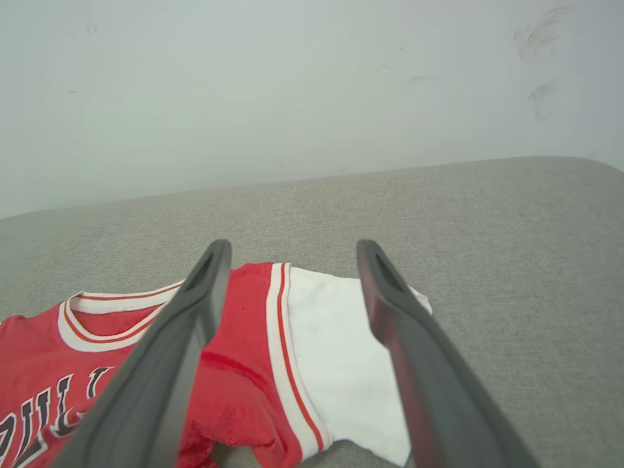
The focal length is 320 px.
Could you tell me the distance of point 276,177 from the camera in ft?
2.215

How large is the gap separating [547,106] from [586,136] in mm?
107

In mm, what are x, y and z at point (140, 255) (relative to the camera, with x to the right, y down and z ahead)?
(-201, 25, 357)

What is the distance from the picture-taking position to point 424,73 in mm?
540

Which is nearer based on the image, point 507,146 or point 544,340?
point 544,340

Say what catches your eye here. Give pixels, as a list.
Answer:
- garment [39, 351]

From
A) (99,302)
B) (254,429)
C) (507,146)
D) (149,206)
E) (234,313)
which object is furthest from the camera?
(507,146)

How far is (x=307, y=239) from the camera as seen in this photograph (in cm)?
33.8

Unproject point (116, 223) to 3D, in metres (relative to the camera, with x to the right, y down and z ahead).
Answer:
(-0.282, -0.015, 0.435)

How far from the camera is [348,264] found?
0.300 m

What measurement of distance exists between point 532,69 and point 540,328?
491 millimetres

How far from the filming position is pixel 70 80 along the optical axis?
56.7 cm

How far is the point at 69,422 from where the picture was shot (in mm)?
174

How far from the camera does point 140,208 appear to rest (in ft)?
1.532

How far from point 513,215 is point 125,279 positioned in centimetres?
41.2

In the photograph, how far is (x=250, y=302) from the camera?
262mm

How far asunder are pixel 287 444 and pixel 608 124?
745 mm
